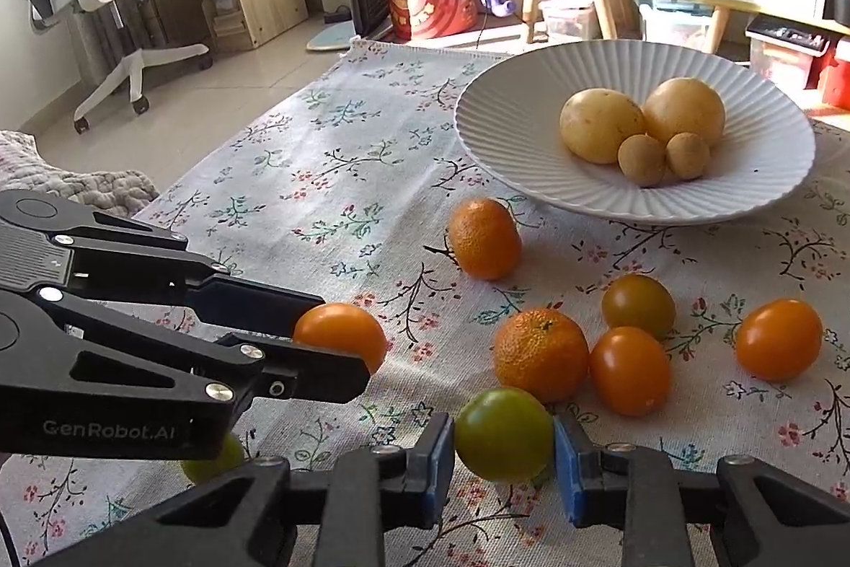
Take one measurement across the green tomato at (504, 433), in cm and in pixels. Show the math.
Physical span ≈ 2.5 cm
Endpoints: (504, 387), (504, 482)
Span in the image = 482 - 387 = 95 px
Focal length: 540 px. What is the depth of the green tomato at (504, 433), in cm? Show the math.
Distance = focal length · physical span / span in the image = 540 · 2.5 / 95 = 14.2 cm
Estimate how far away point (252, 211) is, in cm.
30.9
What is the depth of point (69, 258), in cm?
12.2
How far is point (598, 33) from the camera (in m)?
1.18
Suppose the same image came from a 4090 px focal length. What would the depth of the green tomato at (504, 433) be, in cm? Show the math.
Distance = focal length · physical span / span in the image = 4090 · 2.5 / 95 = 107.6 cm
